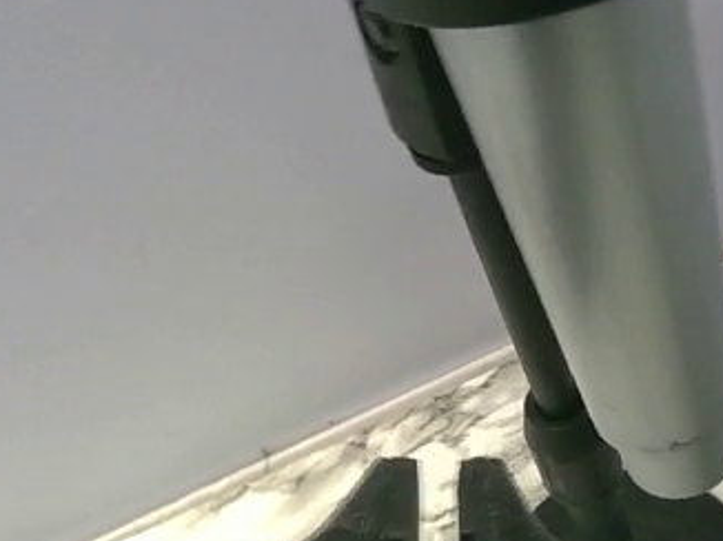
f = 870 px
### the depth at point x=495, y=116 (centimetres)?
12.3 centimetres, roughly.

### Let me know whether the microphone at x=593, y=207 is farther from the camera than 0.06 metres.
Yep.

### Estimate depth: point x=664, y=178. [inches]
Roughly 4.9 inches from the viewpoint.

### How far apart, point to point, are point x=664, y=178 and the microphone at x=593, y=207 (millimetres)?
approx 11 millimetres

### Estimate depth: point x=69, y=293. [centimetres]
It's 37.3 centimetres away.

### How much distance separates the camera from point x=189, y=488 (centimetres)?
Somewhere near 45.9 centimetres.

